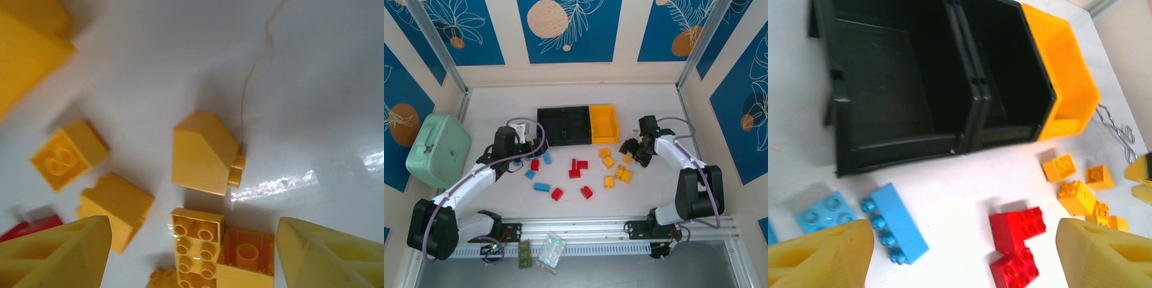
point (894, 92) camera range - 10.0in
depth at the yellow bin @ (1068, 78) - 15.0in
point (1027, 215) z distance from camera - 10.8in
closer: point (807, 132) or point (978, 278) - point (807, 132)
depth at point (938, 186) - 9.8in
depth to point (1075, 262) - 3.1in
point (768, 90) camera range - 7.5in
